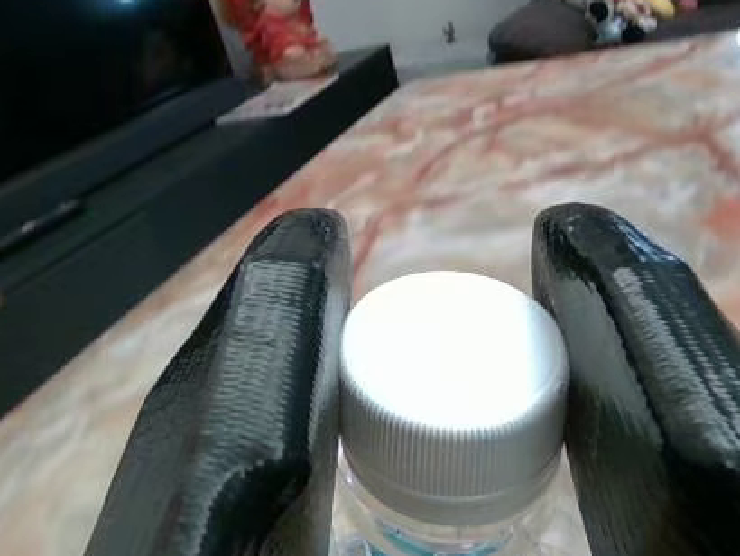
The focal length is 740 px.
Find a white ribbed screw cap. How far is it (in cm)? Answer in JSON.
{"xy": [452, 372], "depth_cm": 8.1}
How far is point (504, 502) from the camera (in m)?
0.080
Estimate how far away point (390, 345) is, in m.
0.085
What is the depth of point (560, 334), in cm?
8.6
